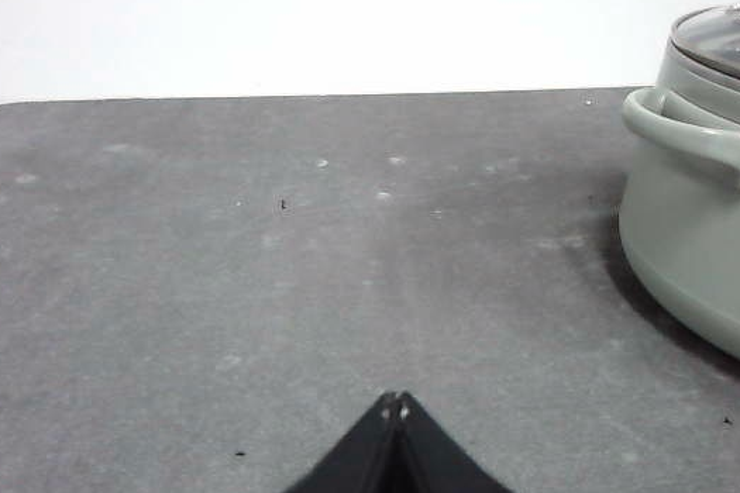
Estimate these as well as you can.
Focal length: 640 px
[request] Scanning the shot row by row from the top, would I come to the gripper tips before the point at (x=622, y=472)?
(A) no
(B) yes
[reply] B
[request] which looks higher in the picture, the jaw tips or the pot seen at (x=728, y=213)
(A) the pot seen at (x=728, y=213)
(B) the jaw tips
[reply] A
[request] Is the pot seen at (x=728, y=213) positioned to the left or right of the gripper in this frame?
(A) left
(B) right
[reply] B
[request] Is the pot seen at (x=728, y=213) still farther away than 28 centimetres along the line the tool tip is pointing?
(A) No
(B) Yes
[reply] A
